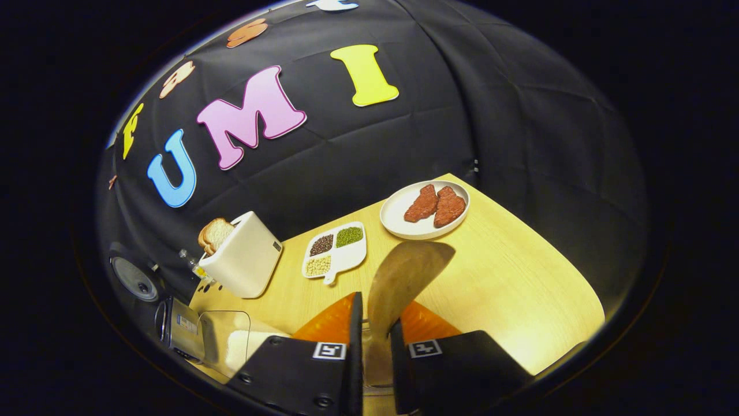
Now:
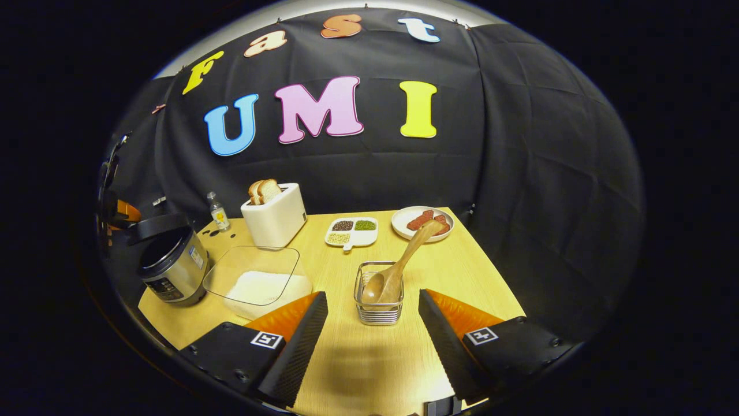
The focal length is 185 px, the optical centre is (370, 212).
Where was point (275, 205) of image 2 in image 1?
[226, 251]
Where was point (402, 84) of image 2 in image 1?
[333, 54]
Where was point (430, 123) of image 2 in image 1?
[386, 83]
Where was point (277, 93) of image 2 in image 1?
[199, 119]
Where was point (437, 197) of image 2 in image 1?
[431, 165]
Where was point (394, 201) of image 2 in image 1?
[382, 187]
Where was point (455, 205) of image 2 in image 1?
[456, 167]
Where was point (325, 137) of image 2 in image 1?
[266, 144]
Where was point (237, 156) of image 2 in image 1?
[191, 201]
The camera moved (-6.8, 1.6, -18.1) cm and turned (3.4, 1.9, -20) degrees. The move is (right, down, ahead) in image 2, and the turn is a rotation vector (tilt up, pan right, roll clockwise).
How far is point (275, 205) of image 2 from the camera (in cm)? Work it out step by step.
Match in image 1: (226, 251)
Lens distortion: too large to triangulate
Estimated depth ≈ 47.5 cm
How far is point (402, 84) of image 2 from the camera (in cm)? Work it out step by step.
Match in image 1: (333, 54)
Lens distortion: too large to triangulate
Estimated depth ≈ 59.1 cm
